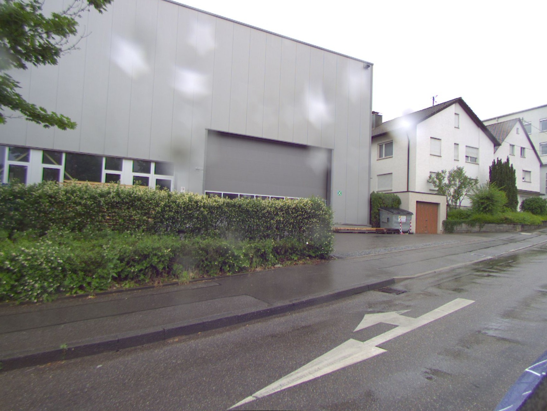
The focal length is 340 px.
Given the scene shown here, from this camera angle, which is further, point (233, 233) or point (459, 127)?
point (459, 127)

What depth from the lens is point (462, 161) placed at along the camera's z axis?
29585 millimetres

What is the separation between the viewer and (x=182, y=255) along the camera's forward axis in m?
6.61

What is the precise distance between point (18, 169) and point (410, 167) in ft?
85.5

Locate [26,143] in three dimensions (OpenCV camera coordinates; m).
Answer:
(-10.43, -2.50, 13.99)

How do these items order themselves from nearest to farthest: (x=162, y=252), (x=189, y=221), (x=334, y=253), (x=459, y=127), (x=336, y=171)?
(x=162, y=252)
(x=189, y=221)
(x=334, y=253)
(x=336, y=171)
(x=459, y=127)

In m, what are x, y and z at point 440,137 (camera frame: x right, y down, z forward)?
(13.68, -5.35, 28.17)

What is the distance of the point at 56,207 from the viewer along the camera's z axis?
6676mm

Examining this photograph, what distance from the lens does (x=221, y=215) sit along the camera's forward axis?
26.3 feet

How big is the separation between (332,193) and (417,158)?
10052mm

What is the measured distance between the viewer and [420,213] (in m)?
23.6

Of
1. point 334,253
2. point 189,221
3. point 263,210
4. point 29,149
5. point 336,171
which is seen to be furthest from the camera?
point 336,171

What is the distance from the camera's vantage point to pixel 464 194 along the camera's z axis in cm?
2542

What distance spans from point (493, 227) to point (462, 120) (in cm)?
1145

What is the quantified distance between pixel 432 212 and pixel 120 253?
22.8m

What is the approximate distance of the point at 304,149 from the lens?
20720mm

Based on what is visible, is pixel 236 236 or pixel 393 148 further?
pixel 393 148

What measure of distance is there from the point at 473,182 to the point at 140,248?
26413 millimetres

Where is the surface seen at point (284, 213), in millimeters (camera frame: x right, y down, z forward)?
(270, 184, 8626)

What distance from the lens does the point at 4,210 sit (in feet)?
21.1

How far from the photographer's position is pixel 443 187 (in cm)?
2607

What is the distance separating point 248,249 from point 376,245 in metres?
6.43

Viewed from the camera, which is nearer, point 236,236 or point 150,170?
point 236,236
